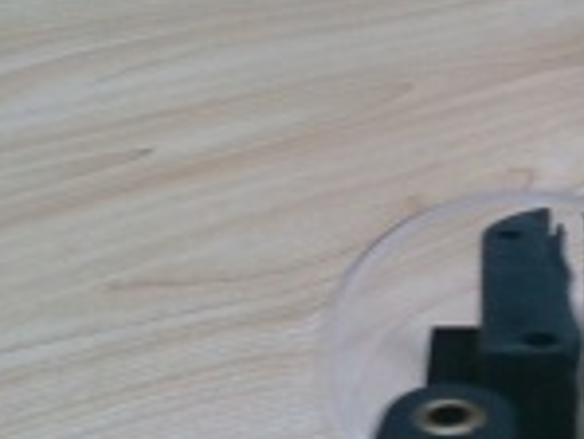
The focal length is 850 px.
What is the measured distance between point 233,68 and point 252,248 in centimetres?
9.8

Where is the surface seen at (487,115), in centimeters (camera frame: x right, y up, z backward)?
(7.3, 3.9, -31.2)

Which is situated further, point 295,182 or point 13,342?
point 295,182

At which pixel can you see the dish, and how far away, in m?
(413, 295), 0.250 m

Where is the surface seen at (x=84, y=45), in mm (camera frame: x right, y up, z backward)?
(-77, 67, -356)

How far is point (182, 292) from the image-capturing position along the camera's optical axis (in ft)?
0.847

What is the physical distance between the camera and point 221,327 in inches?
9.74

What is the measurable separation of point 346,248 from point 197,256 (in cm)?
4.4

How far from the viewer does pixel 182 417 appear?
227mm

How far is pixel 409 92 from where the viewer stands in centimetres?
32.5

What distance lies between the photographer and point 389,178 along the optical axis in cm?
28.9

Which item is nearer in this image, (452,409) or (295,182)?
(452,409)

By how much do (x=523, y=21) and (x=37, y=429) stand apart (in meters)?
0.248

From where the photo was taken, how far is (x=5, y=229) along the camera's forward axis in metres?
0.282

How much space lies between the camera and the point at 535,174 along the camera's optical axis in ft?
0.938

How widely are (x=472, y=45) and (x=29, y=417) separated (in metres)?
0.218

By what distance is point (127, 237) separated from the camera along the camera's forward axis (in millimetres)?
276

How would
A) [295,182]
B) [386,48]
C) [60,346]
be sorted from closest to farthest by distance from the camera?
[60,346], [295,182], [386,48]
